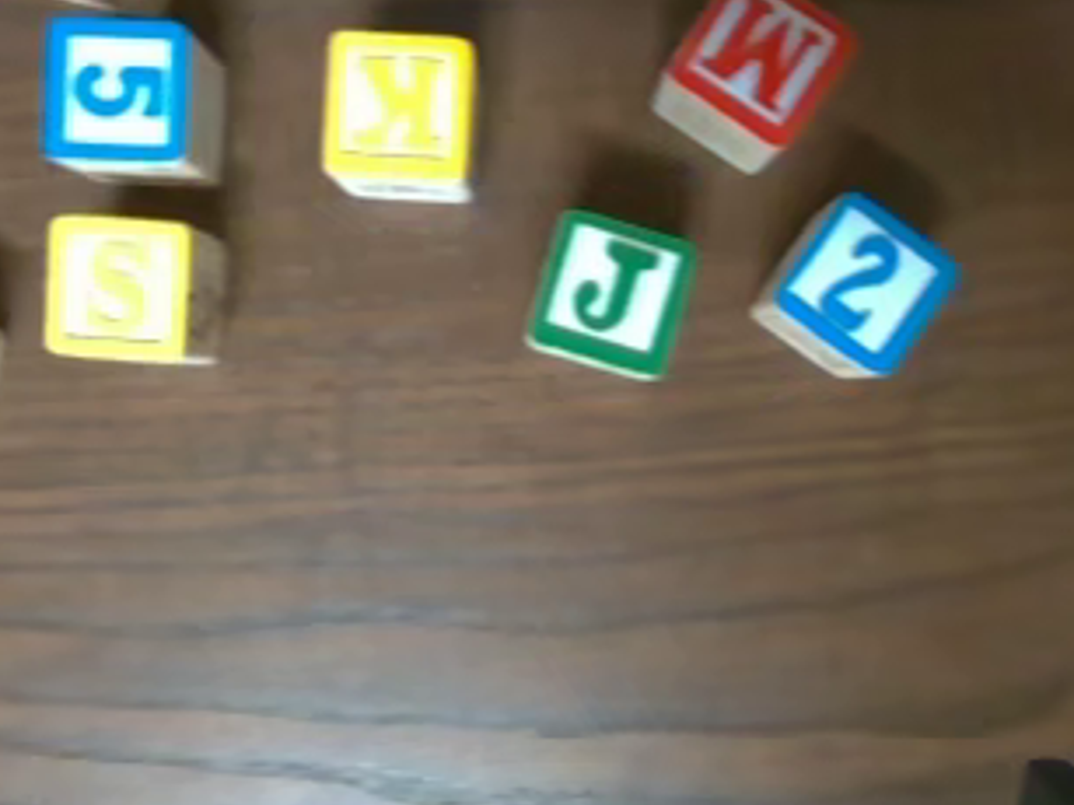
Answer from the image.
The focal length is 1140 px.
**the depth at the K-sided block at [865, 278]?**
242 mm

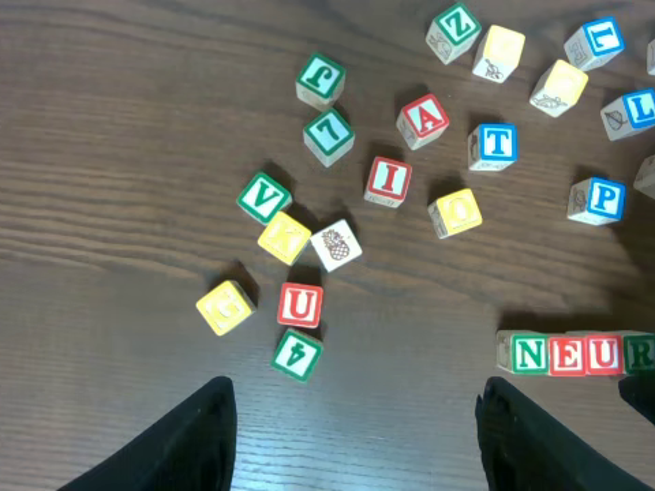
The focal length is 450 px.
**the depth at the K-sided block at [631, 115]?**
364 mm

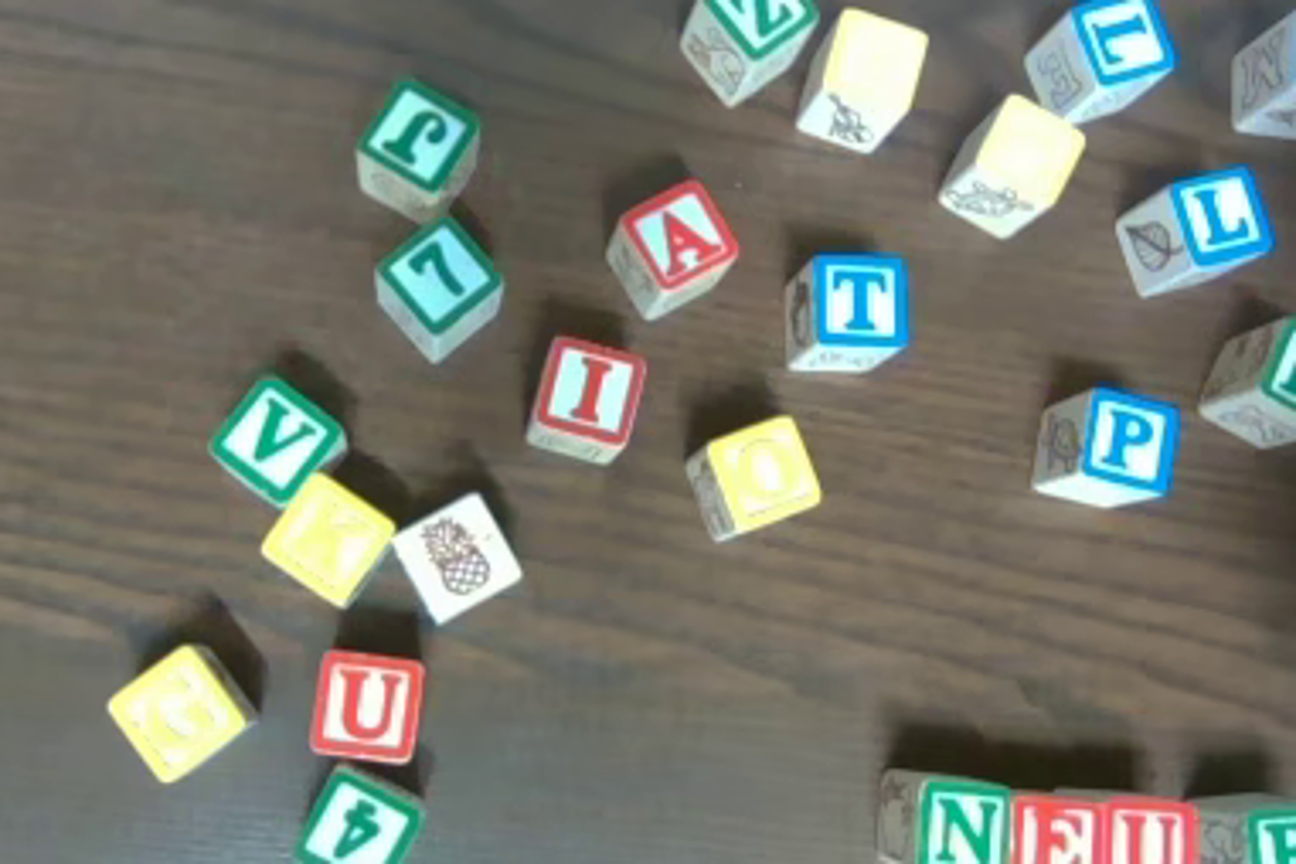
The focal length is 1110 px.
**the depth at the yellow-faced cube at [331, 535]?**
332 mm

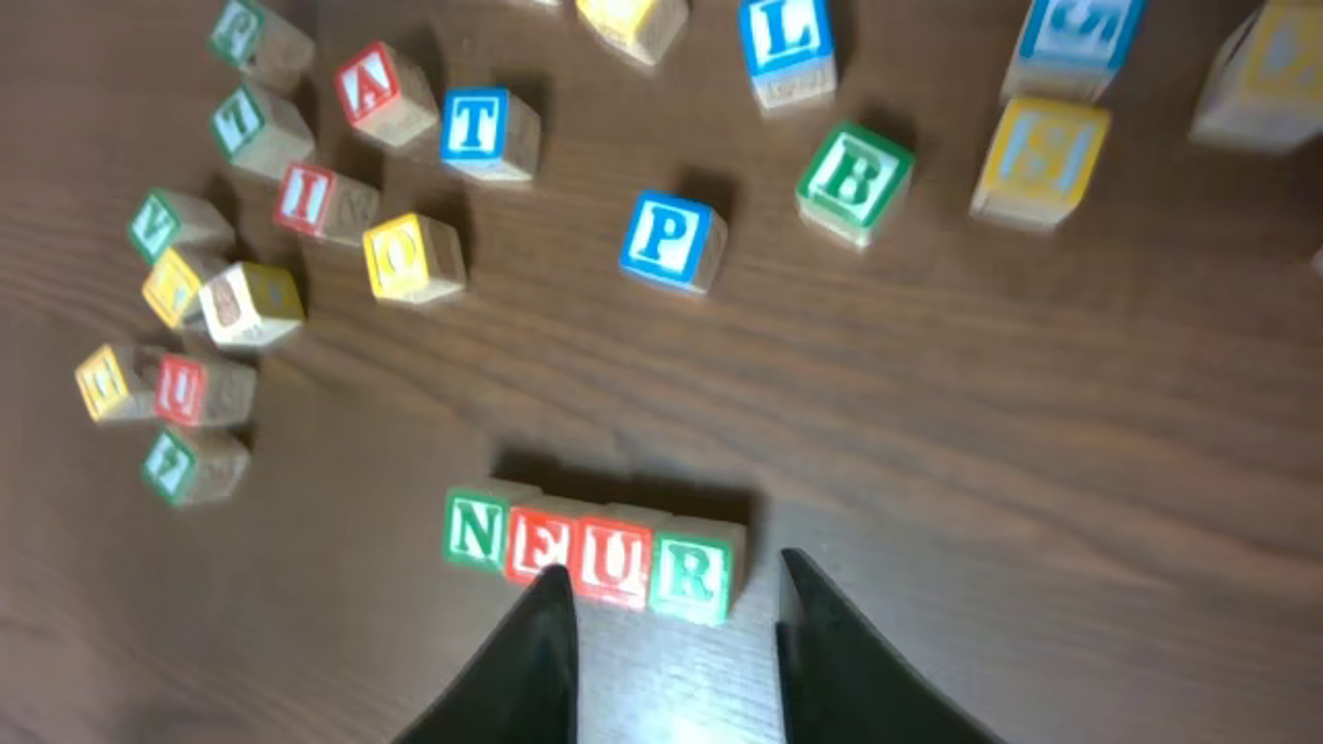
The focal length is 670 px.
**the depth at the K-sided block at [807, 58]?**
235 mm

